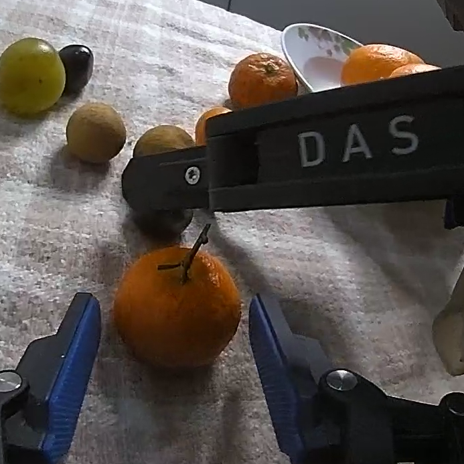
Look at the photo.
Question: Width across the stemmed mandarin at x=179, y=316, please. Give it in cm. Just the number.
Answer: 3.8

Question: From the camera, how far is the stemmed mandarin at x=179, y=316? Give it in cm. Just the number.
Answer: 11.0

